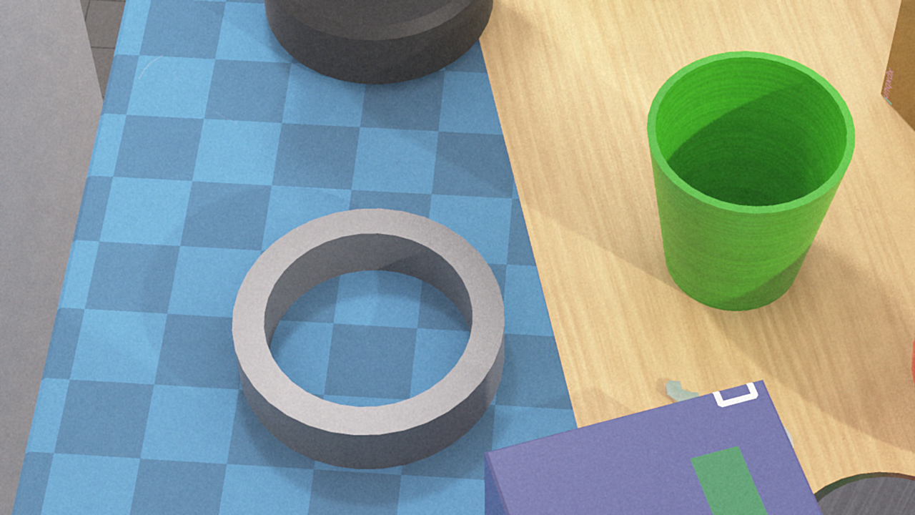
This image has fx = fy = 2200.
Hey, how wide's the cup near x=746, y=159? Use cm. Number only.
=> 6.9
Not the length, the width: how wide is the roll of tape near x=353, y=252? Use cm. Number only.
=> 9.8
